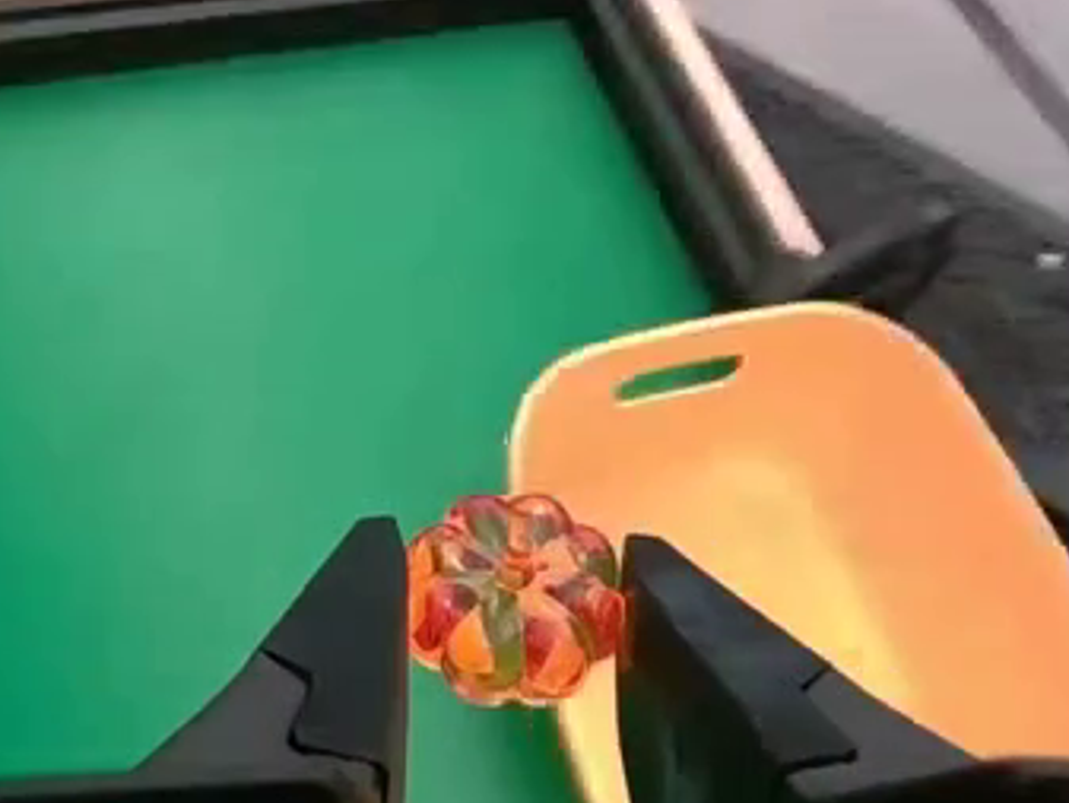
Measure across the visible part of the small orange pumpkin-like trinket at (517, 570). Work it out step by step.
Actual size ≈ 2.0 cm
Edge pixels: (517, 499), (517, 699)
Size in the image = 699 - 499 = 200 px
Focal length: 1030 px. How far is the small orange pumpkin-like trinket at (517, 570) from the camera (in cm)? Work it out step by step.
Depth = focal length × actual size / size in the image = 1030 × 2.0 / 200 = 10.3 cm
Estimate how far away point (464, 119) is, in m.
0.333
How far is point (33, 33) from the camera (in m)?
0.307
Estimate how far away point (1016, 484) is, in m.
0.213
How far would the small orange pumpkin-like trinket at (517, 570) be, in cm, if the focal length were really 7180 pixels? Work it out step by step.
Depth = focal length × actual size / size in the image = 7180 × 2.0 / 200 = 71.8 cm
